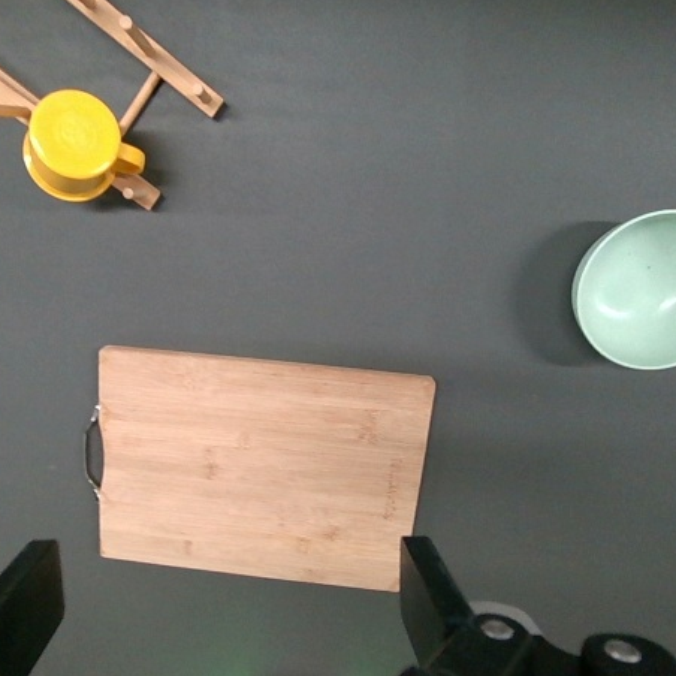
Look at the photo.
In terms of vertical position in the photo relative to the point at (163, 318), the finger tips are further down.
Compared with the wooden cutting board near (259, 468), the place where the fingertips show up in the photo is lower.
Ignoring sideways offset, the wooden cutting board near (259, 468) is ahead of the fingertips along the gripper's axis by 42.5 cm.
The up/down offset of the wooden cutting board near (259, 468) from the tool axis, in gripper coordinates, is 9.1 cm down.
